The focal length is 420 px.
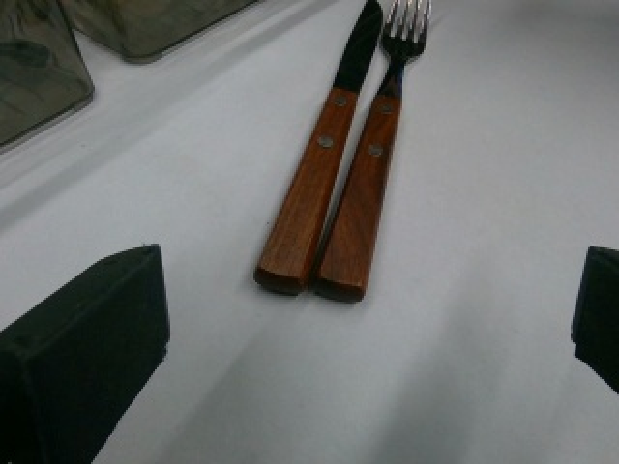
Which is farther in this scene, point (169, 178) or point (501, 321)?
point (169, 178)

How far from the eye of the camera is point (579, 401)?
0.115 m

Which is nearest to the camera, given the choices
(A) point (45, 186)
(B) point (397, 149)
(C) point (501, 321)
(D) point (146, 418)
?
(D) point (146, 418)

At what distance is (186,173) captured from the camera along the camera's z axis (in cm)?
15.8

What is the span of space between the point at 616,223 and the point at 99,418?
18.0 centimetres

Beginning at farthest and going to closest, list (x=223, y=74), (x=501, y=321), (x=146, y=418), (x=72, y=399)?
(x=223, y=74) → (x=501, y=321) → (x=146, y=418) → (x=72, y=399)

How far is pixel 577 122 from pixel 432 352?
146 millimetres

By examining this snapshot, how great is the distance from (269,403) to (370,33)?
19.0 centimetres

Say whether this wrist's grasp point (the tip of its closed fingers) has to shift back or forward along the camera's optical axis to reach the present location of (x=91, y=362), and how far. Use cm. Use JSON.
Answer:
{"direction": "back", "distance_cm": 4.8}

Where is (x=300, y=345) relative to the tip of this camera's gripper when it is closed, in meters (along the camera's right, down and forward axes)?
(-0.019, 0.026, 0.009)

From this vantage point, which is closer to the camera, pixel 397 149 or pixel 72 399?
pixel 72 399

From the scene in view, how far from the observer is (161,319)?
0.084 meters

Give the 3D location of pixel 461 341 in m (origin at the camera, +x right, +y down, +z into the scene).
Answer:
(0.046, 0.033, 0.124)

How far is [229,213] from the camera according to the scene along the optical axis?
148 millimetres

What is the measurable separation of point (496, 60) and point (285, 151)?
136 mm

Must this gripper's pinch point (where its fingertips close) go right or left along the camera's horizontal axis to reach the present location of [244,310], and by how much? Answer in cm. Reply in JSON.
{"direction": "left", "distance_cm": 3.6}

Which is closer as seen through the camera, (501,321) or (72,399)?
(72,399)

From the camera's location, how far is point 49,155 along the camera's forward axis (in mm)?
159

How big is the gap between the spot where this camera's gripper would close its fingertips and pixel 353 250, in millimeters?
20

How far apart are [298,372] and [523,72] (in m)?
0.197

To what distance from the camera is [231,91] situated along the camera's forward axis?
189 mm

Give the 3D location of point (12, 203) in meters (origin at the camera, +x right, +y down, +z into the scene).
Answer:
(-0.100, -0.009, 0.145)

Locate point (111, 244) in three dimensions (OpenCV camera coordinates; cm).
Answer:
(-6.3, 0.4, 13.8)

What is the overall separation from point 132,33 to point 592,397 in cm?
21.9

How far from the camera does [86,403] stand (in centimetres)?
6.2

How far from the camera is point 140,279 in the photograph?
7.6 cm

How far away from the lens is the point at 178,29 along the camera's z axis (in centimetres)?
20.0
